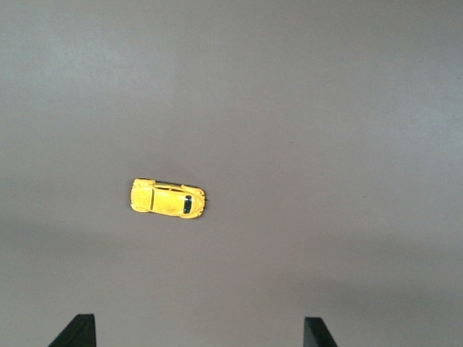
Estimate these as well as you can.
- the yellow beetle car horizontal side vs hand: Left.
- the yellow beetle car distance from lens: 491 millimeters.
